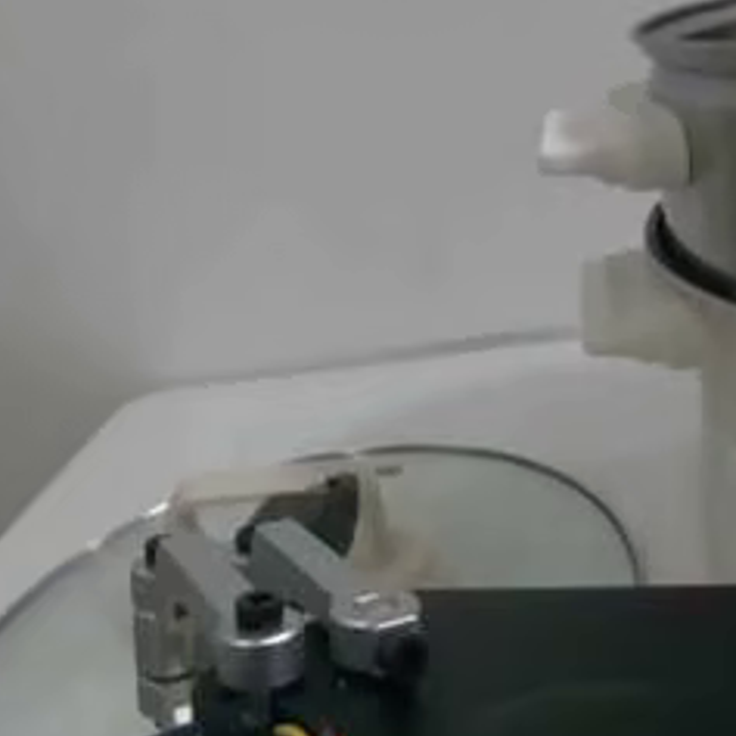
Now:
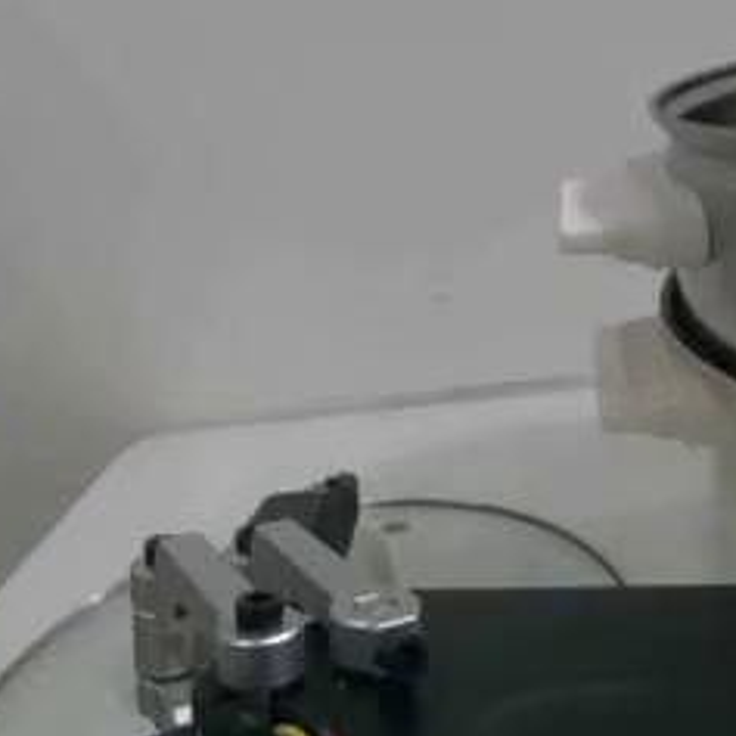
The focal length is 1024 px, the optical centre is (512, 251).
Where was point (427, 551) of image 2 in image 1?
[419, 495]
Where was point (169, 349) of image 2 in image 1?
[164, 305]
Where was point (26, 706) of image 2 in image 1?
[25, 646]
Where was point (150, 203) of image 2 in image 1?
[142, 158]
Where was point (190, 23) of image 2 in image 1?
out of view
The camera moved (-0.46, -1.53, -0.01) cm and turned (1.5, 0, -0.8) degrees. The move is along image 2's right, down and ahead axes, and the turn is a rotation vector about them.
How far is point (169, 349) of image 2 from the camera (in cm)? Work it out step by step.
Same point in image 1: (164, 305)
Lens distortion: small
Corrected for the turn = (164, 305) rotated by (-1.5, 0, 0.8) degrees = (163, 327)
Disparity in y = 327 - 349 = -22 px
Pixels from centre = 327 - 251 = 76 px
Depth = (focal length × move down - pixels from centre × move ahead) / disparity = (1024 × (-1.53) - 76 × (-0.01)) / (-22) = (-1566.72 - (-0.76)) / (-22) = -1565.96 / (-22) = 71.2 cm
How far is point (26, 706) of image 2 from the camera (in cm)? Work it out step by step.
Same point in image 1: (25, 646)
Lens distortion: small
Corrected for the turn = (25, 646) rotated by (-1.5, 0, 0.8) degrees = (14, 670)
Disparity in y = 670 - 706 = -36 px
Pixels from centre = 670 - 251 = 419 px
Depth = (focal length × move down - pixels from centre × move ahead) / disparity = (1024 × (-1.53) - 419 × (-0.01)) / (-36) = (-1566.72 - (-4.19)) / (-36) = -1562.53 / (-36) = 43.4 cm
